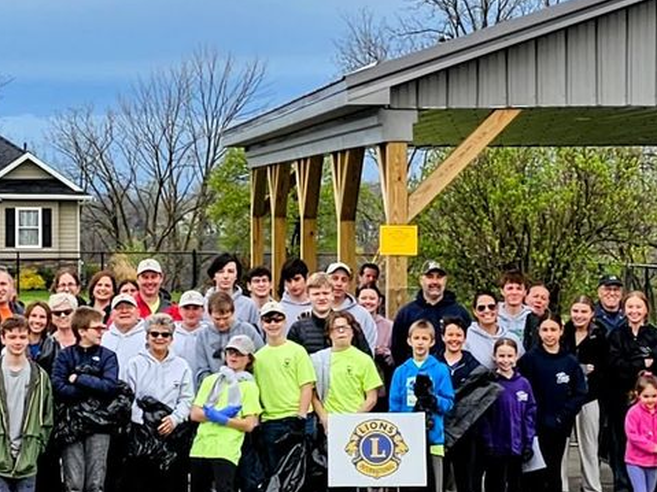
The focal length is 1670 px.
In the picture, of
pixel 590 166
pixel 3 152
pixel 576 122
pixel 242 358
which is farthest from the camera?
pixel 3 152

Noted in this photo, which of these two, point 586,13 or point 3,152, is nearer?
point 586,13

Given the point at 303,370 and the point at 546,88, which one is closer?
the point at 303,370

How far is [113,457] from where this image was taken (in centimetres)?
1015

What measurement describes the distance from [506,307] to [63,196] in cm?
3638

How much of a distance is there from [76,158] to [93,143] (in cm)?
92

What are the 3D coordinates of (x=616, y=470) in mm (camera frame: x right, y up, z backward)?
(2037, -1597, -12086)

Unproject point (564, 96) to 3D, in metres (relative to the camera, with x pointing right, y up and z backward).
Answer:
(1.84, 1.17, -13.29)

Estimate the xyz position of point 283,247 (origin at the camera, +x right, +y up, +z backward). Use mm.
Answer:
(-606, -18, -22385)

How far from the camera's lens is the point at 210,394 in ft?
32.1

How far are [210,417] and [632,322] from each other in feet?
10.4

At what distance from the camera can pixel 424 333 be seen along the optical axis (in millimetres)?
10042

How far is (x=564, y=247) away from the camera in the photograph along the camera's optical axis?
89.7ft

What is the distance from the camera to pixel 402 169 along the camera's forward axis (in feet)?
42.7

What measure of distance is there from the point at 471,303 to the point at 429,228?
1.44 m

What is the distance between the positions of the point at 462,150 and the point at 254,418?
3.86 m

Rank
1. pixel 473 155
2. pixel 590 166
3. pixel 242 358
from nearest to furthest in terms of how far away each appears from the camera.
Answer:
pixel 242 358 < pixel 473 155 < pixel 590 166

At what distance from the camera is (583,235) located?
27600mm

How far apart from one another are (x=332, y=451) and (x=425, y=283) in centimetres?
176

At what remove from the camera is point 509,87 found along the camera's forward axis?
43.4 feet

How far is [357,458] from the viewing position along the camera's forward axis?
9.72 meters

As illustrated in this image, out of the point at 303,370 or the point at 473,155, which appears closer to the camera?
the point at 303,370

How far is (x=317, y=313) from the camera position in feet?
34.5
